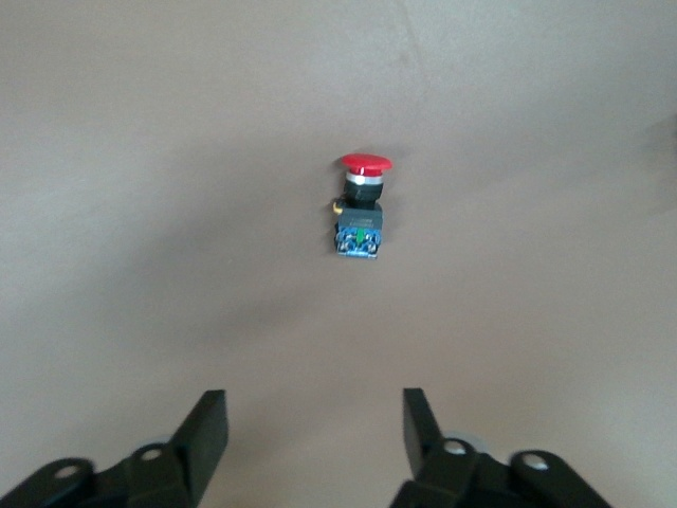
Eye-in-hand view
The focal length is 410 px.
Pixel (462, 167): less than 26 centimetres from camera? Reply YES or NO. NO
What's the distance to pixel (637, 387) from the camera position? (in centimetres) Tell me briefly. The depth at pixel (637, 387) is 43.1 centimetres.
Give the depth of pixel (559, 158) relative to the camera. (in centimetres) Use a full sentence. The estimated depth of pixel (559, 158) from the camera is 34.4 centimetres.
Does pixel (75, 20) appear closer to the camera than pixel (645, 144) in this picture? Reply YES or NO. YES
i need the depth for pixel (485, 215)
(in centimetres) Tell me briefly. The depth of pixel (485, 215) is 35.8 centimetres.
